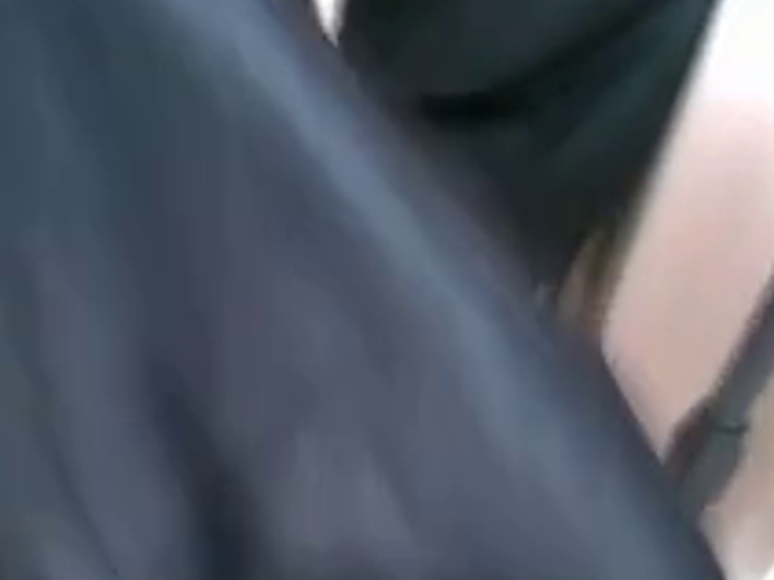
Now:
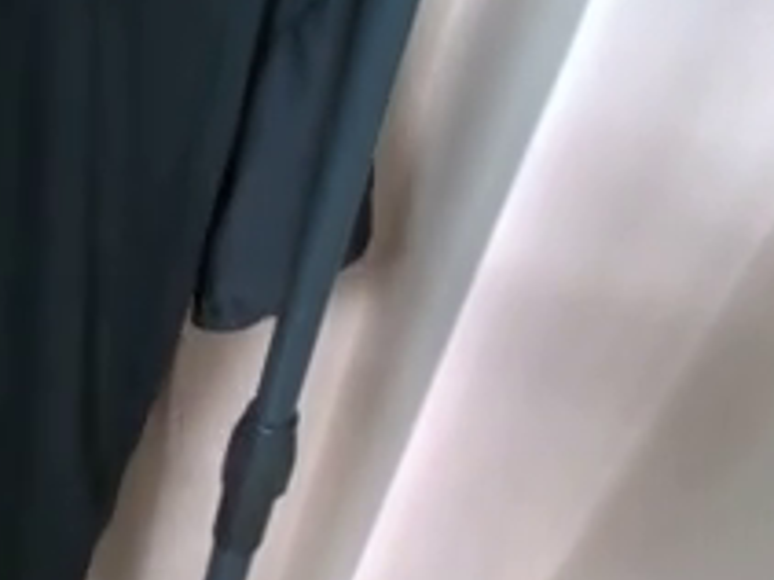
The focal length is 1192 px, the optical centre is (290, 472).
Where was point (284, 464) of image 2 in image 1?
[717, 473]
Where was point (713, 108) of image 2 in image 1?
out of view
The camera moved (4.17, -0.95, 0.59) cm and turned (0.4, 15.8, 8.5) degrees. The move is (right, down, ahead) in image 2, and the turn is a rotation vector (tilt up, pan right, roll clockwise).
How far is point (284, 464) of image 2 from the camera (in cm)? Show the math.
Match in image 1: (717, 473)
Lens distortion: small
Corrected for the turn = (717, 473) rotated by (-0.4, -15.8, -8.5) degrees = (369, 445)
Disparity in x = 369 - 284 = 85 px
Pixels from centre = 369 - 290 = 79 px
Depth = (focal length * move right - pixels from centre * move ahead) / disparity = (1192 * 4.17 - 79 * 0.59) / 85 = (4970.64 - 46.61) / 85 = 4924.03 / 85 = 57.9 cm
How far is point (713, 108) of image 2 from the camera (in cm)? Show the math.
Match in image 1: out of view, so can't triangulate
Depth by eye ~ 56.7 cm
